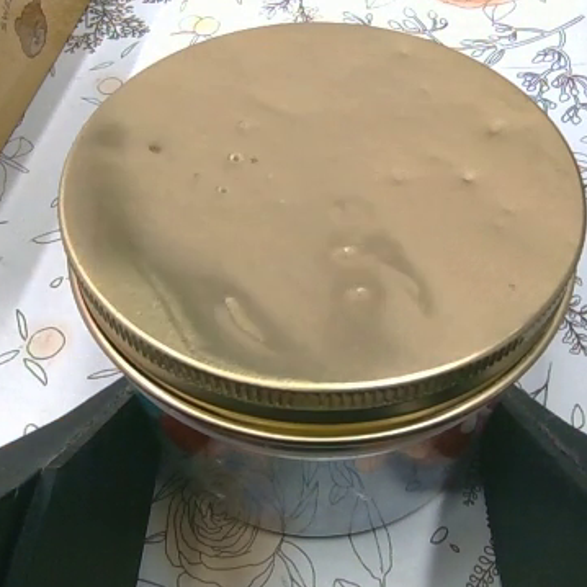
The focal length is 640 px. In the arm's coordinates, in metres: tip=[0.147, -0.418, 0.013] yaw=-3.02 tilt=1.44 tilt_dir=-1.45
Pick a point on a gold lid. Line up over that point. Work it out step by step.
Gold lid: pixel (322, 218)
Going straight down, the gripper lands at: (319, 387)
Error right in the image: about -0.001 m
Error up in the image: about -0.002 m
Image right, in the arm's axes = (cos(yaw), sin(yaw)) = (cos(-3.02), sin(-3.02)) = (-0.993, -0.121)
Image up, in the arm's axes = (-sin(yaw), cos(yaw)) = (0.121, -0.993)
Move = error right * image right + error up * image up = -0.001 * (-0.993, -0.121) + (-0.002) * (0.121, -0.993) = (0.001, 0.002) m
Target = tip + move = (0.147, -0.418) + (0.001, 0.002) = (0.148, -0.416) m
Length of the move = sqrt(0.001^2 + 0.002^2) = 0.002 m
Lined up before moving (within 0.02 m)? 0.002 < 0.02, so yes
